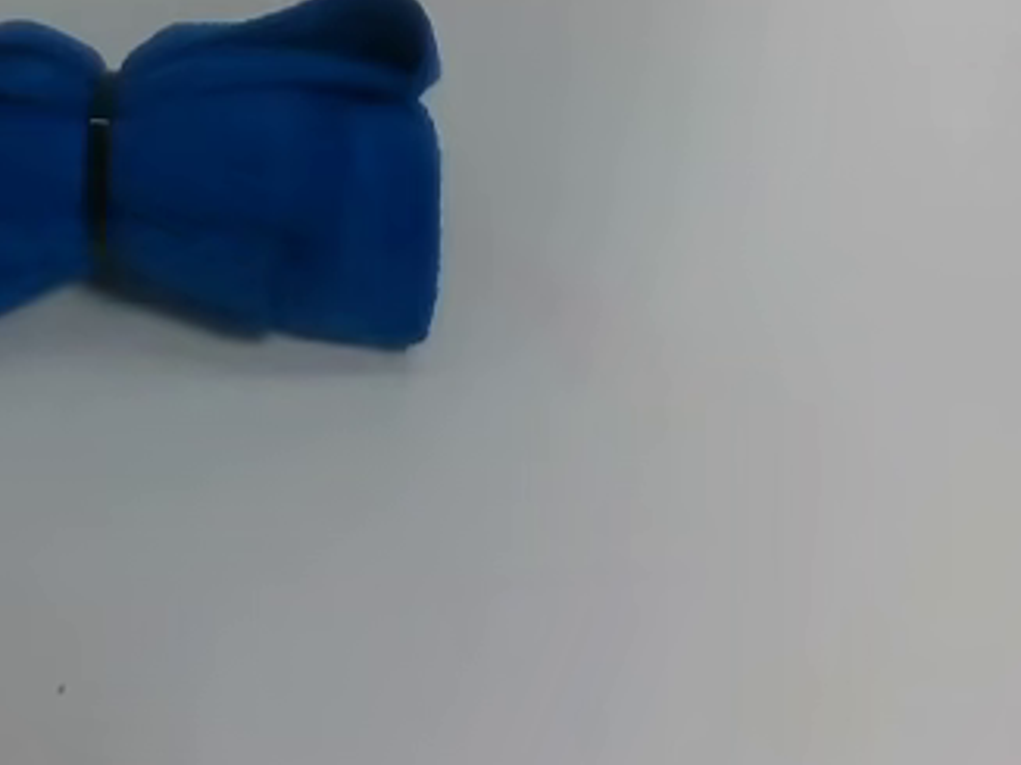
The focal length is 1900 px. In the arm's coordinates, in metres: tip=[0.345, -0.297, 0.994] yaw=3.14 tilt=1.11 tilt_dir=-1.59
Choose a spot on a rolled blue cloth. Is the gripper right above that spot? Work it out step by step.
Rolled blue cloth: at (79, 167)
Where the gripper would land: below the image
Offset right in the image: about -0.037 m
Offset up in the image: about 0.203 m
Image right, in the arm's axes = (cos(yaw), sin(yaw)) = (cos(3.14), sin(3.14)) = (-1.000, 0.002)
Image up, in the arm's axes = (-sin(yaw), cos(yaw)) = (-0.002, -1.000)
Move = offset right * image right + offset up * image up = -0.037 * (-1.000, 0.002) + 0.203 * (-0.002, -1.000) = (0.037, -0.203) m
New position = tip + move = (0.345, -0.297) + (0.037, -0.203) = (0.382, -0.500) m
Length of the move = sqrt(0.037^2 + (-0.203)^2) = 0.206 m
Lined up (within 0.02 m)? 0.206 >= 0.02, so no
